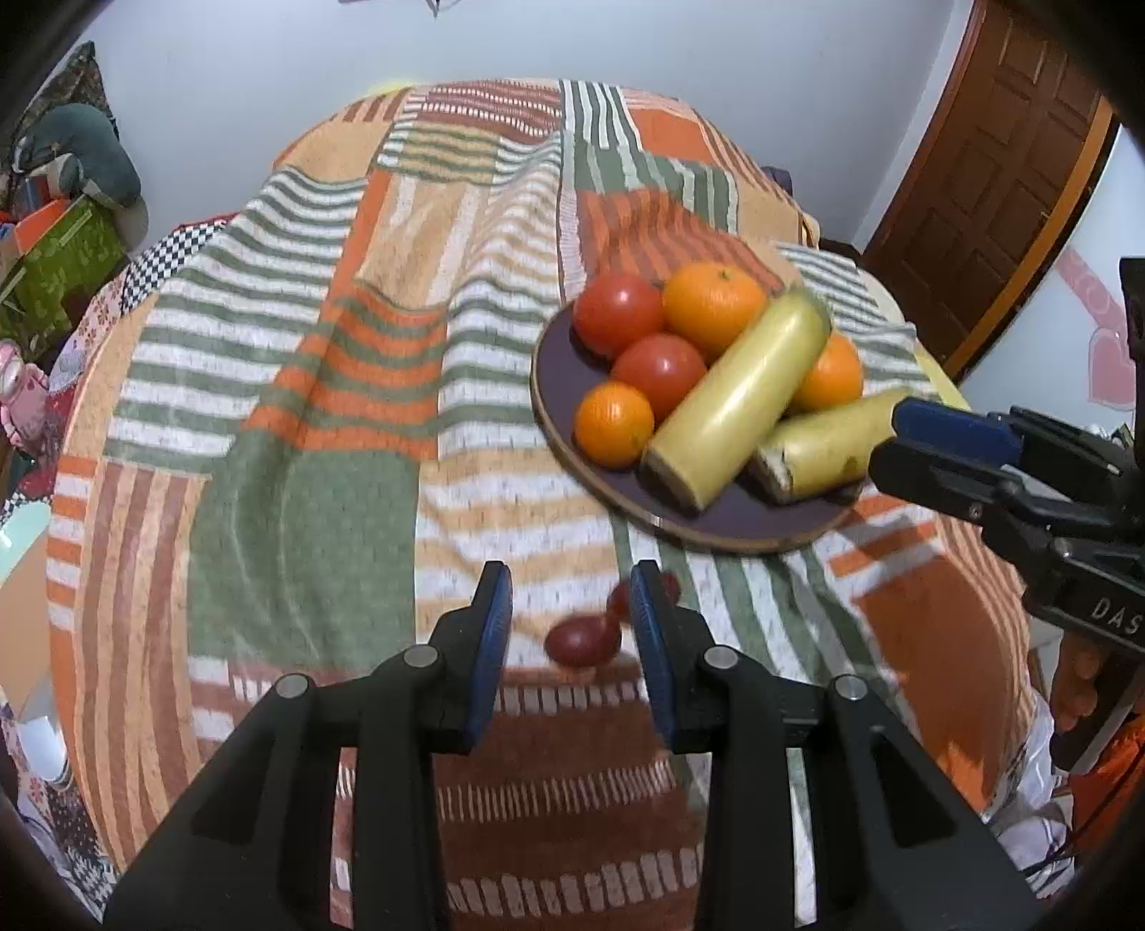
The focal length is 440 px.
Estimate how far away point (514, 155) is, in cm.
37.4
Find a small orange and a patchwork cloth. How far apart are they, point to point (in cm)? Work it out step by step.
Small orange: at (614, 422), depth ~ 17.1 cm
Patchwork cloth: at (304, 447), depth ~ 17.3 cm
Gap in the image plane ~ 13.8 cm
Depth gap = 17.3 - 17.1 = 0.2 cm
Total distance = sqrt(gap in the image plane**2 + depth gap**2) = sqrt(13.8**2 + 0.2**2) = 13.8 cm
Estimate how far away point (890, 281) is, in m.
1.564
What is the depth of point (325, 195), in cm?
27.9
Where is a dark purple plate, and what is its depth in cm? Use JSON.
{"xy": [737, 521], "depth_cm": 17.6}
